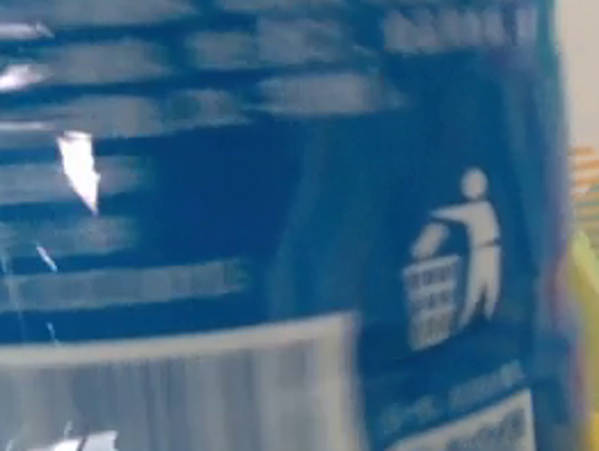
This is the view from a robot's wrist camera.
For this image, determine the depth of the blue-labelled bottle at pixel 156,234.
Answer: I'd estimate 5.8 cm.
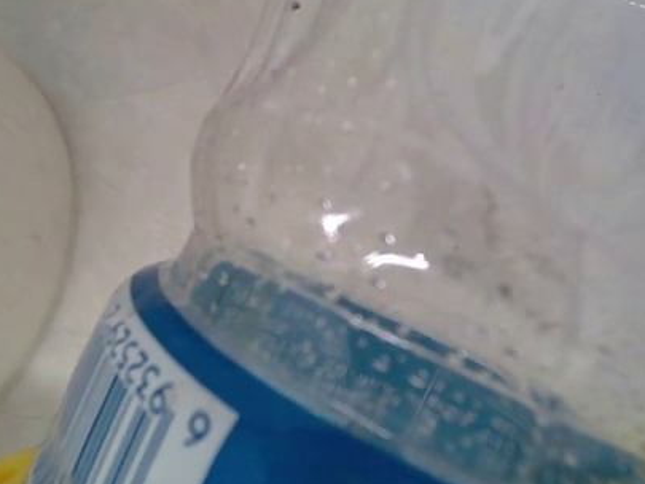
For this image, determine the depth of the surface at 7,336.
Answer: I'd estimate 22.8 cm.
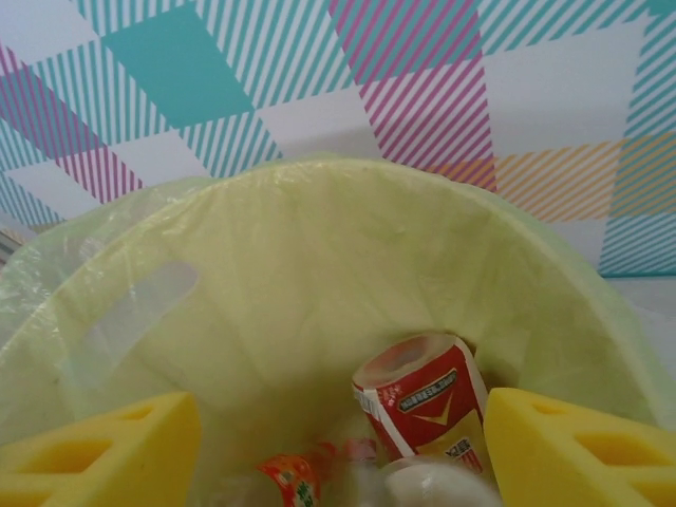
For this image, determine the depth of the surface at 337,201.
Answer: I'd estimate 19.8 cm.
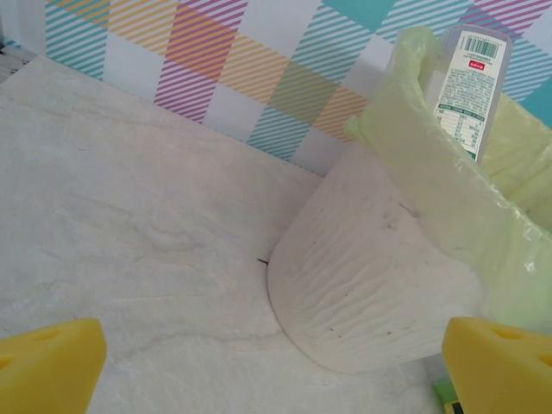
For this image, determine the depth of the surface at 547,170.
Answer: I'd estimate 37.5 cm.
